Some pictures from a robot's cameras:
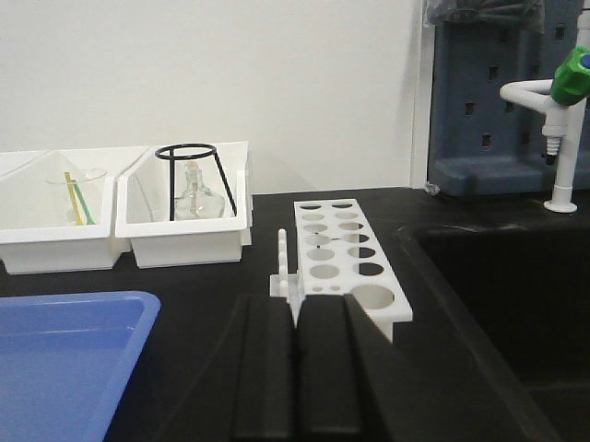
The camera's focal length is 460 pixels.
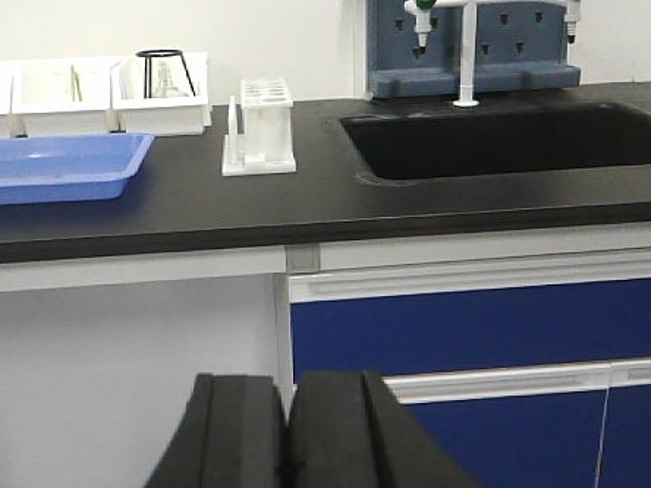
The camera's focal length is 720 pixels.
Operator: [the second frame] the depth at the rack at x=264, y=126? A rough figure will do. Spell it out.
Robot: ninety-eight centimetres
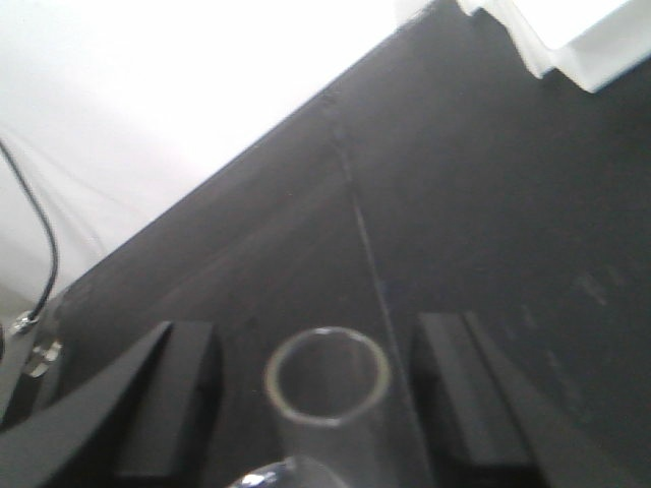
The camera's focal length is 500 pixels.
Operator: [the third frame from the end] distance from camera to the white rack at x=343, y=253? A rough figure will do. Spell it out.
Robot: thirty-nine centimetres
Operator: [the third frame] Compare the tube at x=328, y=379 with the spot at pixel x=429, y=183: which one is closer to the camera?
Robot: the tube at x=328, y=379
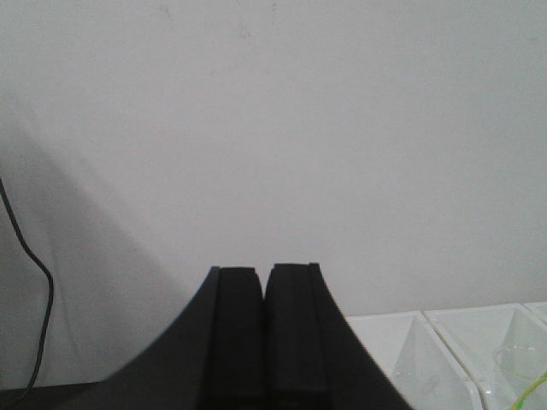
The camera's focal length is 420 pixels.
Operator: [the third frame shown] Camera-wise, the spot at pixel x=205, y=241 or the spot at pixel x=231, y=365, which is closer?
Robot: the spot at pixel x=231, y=365
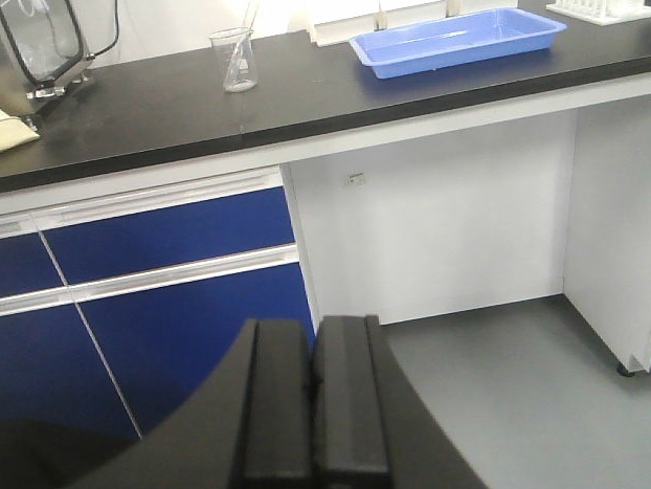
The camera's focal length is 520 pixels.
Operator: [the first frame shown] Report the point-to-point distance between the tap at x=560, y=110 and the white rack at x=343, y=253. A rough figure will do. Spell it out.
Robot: thirty-one centimetres
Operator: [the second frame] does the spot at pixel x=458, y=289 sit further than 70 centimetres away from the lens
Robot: yes
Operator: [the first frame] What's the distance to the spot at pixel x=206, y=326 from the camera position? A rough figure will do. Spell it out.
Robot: forty-six centimetres
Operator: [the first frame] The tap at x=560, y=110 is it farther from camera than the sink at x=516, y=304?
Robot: no
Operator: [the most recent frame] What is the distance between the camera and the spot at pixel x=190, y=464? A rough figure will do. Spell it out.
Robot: seven centimetres
